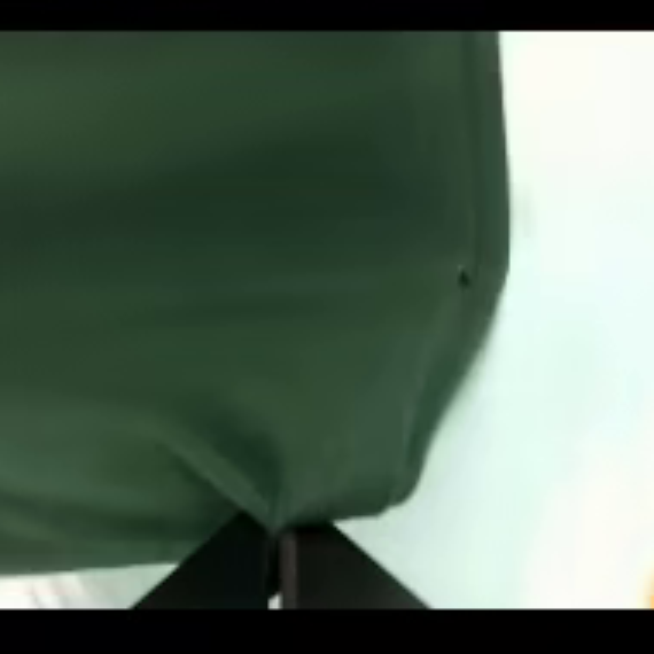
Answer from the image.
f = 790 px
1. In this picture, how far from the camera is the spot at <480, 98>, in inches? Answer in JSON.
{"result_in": 10.1}
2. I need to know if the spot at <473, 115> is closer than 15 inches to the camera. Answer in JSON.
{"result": true}
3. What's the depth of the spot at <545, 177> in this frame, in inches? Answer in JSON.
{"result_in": 10.1}
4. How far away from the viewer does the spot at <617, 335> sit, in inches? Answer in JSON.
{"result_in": 10.5}
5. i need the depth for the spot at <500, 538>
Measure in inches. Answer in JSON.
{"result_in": 11.7}
